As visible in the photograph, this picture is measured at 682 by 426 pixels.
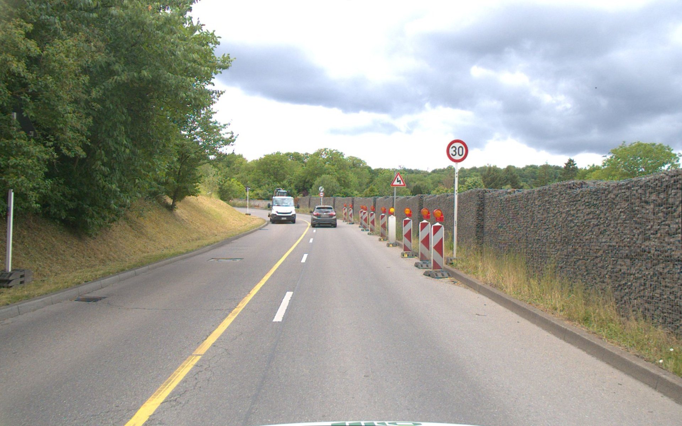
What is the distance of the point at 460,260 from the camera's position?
14.4 metres

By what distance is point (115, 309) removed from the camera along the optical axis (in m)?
8.88

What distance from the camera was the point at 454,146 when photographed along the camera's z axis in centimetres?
1494

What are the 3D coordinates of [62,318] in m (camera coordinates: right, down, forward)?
(-3.95, 1.45, 7.98)

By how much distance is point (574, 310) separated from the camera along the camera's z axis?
785 cm

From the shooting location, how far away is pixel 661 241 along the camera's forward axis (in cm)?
709

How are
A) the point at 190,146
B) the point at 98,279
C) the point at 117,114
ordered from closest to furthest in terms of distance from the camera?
the point at 98,279 < the point at 117,114 < the point at 190,146

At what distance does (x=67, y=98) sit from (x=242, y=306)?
4.39 metres

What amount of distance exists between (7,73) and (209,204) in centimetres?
3349

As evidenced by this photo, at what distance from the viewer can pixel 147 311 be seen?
29.3ft

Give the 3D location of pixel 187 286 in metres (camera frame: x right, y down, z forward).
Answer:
(-3.23, 1.49, 11.64)

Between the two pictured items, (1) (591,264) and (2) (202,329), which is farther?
(1) (591,264)

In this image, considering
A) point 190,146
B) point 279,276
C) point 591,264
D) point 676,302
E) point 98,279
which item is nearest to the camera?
point 676,302

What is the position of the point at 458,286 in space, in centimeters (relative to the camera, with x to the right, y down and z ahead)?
(233, 152, 1192)

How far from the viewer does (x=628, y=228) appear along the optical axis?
25.8 ft

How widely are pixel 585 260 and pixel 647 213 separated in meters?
1.85

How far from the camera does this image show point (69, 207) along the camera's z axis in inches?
594

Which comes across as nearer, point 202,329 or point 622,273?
point 202,329

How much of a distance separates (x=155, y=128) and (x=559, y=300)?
38.5ft

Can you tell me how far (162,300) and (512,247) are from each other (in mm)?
7466

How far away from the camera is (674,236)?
6.89 m

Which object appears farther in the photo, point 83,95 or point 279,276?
point 279,276

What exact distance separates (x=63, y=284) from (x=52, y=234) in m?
4.13
